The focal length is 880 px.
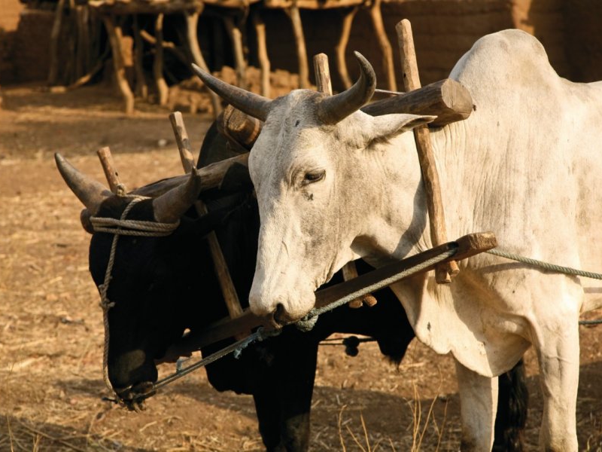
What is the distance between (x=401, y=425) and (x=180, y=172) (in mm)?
5109

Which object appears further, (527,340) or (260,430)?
(260,430)

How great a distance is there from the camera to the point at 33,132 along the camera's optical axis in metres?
11.7

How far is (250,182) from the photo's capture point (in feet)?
11.2

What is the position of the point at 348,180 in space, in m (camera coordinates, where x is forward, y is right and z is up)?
(2.71, 0.14, 0.14)

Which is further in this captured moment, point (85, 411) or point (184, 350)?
point (85, 411)

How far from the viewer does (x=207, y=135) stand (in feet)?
13.3

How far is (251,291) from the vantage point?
8.52 feet

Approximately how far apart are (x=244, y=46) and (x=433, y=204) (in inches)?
435

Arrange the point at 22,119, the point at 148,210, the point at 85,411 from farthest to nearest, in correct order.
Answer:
the point at 22,119 > the point at 85,411 > the point at 148,210

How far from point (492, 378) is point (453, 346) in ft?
1.16

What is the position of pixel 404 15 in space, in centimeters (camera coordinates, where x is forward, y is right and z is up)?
(1091, 129, 261)

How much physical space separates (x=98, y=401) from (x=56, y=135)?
730cm

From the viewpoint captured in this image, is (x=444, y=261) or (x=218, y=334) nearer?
(x=444, y=261)

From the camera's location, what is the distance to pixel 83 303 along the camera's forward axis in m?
6.13

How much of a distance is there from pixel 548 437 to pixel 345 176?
1146 millimetres

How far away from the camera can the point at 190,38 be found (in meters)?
11.1

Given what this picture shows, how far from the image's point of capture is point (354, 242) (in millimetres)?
2896

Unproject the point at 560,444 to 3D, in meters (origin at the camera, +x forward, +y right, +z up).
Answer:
(2.96, 0.87, -0.73)

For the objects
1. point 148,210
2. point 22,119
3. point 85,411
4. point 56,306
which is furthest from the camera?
point 22,119

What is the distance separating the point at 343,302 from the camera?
293 cm

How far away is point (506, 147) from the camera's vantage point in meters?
2.97

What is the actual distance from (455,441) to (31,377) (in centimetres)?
250
